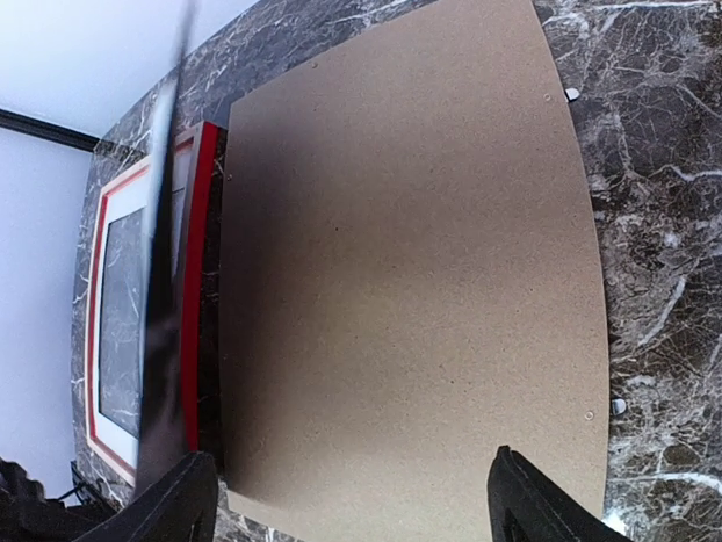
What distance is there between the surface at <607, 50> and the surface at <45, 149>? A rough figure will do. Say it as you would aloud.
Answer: Ninety-nine centimetres
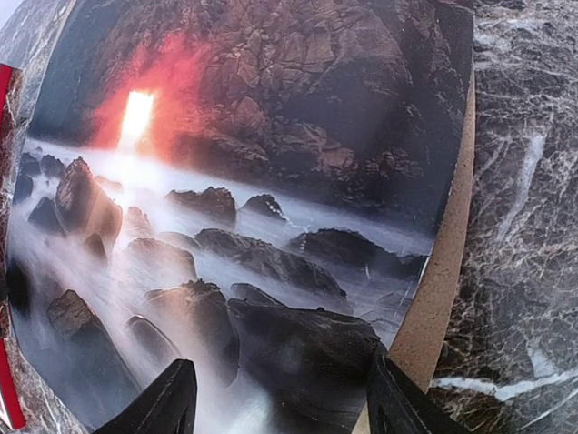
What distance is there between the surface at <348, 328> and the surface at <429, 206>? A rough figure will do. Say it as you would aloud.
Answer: Five centimetres
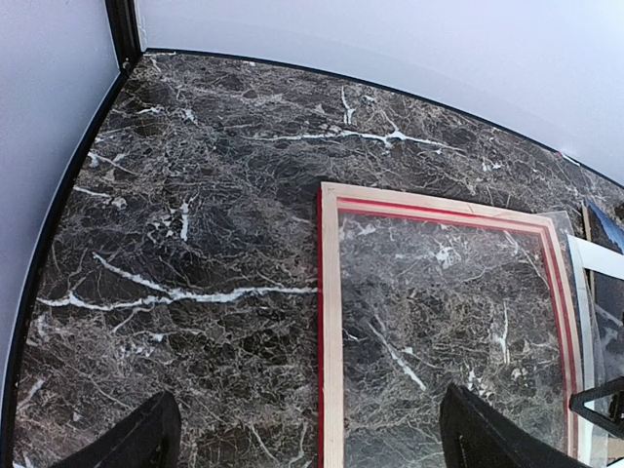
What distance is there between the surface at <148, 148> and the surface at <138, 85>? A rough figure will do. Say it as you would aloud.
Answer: Eleven centimetres
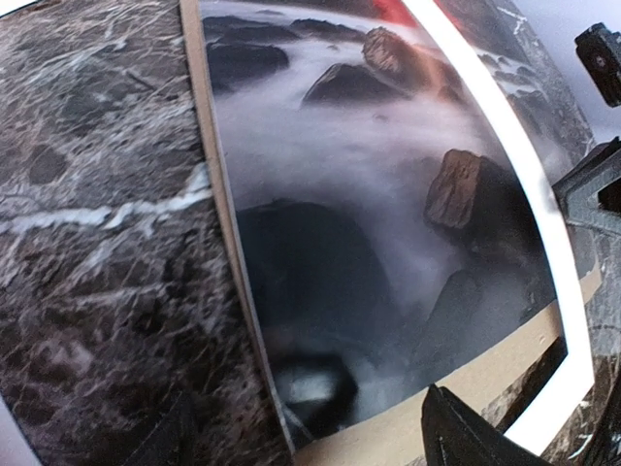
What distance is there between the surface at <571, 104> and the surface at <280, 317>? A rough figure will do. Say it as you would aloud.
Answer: Forty-one centimetres
